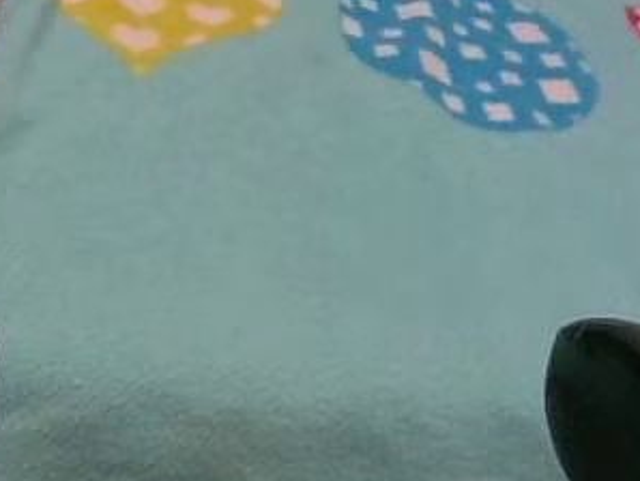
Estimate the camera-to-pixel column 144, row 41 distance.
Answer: About 35.7cm.
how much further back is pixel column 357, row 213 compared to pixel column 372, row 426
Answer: About 6.0cm.
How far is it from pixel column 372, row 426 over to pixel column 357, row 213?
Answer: About 8.8cm.
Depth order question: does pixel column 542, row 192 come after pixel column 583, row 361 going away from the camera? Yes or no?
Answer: Yes.
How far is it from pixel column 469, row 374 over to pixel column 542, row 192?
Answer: About 11.2cm.
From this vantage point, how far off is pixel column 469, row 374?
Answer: About 27.6cm.
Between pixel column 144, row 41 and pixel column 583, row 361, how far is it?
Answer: About 29.4cm.
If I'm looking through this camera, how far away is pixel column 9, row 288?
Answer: About 24.4cm.
